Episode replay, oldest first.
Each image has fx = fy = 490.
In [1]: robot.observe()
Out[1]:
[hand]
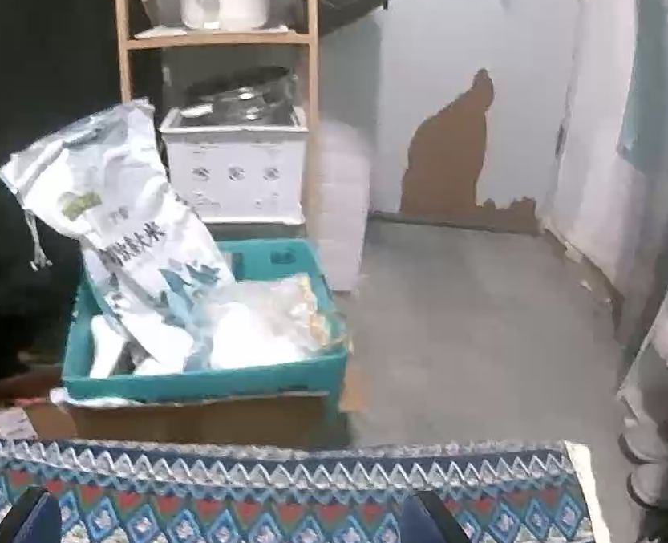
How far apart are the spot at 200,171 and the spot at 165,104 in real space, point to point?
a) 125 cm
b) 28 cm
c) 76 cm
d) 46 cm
b
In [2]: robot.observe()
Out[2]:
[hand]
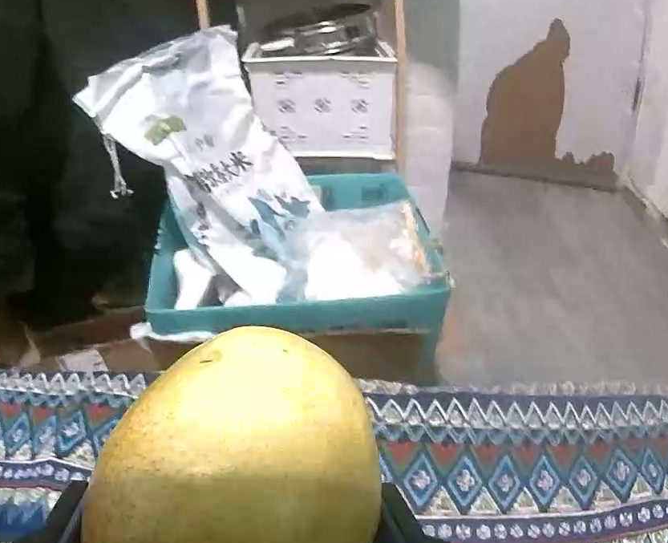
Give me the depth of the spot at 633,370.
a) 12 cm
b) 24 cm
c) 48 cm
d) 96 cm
d
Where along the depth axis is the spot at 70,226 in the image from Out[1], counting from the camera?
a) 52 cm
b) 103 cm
a
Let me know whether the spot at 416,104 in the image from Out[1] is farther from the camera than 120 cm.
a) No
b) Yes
b
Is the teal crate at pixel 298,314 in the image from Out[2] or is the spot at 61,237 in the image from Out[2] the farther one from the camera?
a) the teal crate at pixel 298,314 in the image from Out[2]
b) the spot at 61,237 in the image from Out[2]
b
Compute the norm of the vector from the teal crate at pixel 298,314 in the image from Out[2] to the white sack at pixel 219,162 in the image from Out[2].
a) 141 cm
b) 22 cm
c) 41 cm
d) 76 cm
b
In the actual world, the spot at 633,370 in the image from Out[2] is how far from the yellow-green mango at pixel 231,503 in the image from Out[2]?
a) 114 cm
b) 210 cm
a
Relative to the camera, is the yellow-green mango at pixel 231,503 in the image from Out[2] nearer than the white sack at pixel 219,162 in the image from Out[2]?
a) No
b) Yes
b
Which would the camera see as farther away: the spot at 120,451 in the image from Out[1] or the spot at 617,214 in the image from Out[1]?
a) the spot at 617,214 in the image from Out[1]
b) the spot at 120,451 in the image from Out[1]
a
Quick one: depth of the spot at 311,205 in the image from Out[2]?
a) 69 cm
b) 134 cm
a
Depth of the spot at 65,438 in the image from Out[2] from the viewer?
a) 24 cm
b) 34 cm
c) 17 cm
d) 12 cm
b
